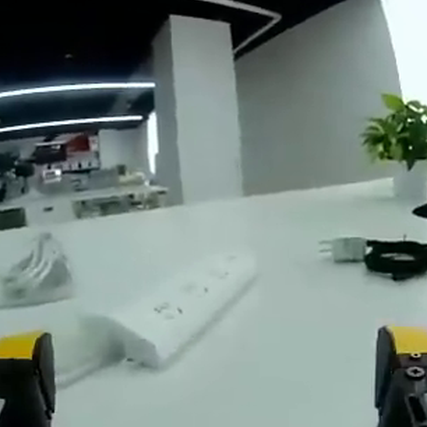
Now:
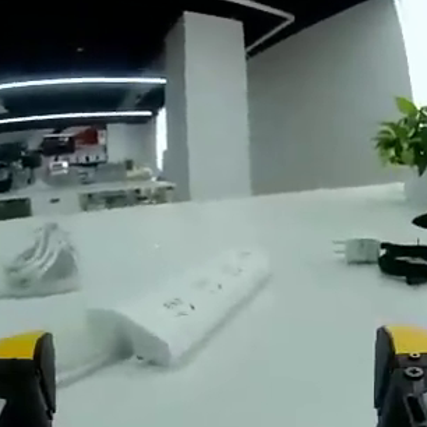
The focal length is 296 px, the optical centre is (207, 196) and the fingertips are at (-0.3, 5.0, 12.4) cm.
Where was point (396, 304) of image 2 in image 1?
[383, 302]
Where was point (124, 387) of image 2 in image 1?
[118, 388]
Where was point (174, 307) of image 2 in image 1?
[163, 311]
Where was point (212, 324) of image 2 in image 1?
[199, 327]
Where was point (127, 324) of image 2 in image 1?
[119, 329]
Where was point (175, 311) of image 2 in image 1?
[163, 315]
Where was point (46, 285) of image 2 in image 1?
[42, 293]
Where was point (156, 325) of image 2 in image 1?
[146, 329]
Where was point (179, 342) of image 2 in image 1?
[167, 344]
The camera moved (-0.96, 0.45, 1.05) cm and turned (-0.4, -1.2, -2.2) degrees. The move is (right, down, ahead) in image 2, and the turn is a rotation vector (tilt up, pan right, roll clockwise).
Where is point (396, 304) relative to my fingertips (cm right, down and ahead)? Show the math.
Same point in image 1: (383, 302)
Lens distortion: too large to triangulate
Depth ≈ 23.2 cm
Right of the camera ≈ 18.6 cm
Down from the camera ≈ 10.6 cm
From the fingertips = (right, down, depth) − fingertips = (18.6, 10.6, 23.2) − (-0.3, 5.0, 12.4) = (18.9, 5.6, 10.8) cm
Would the fingertips close on that exact spot? no
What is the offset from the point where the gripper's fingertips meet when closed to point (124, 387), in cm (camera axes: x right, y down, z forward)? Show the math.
Same point in image 1: (118, 388)
Lens distortion: too large to triangulate
Depth ≈ 15.8 cm
Right of the camera ≈ -5.4 cm
Down from the camera ≈ 12.4 cm
From the fingertips = (right, down, depth) − fingertips = (-5.4, 12.4, 15.8) − (-0.3, 5.0, 12.4) = (-5.1, 7.4, 3.4) cm
Would the fingertips close on that exact spot? no
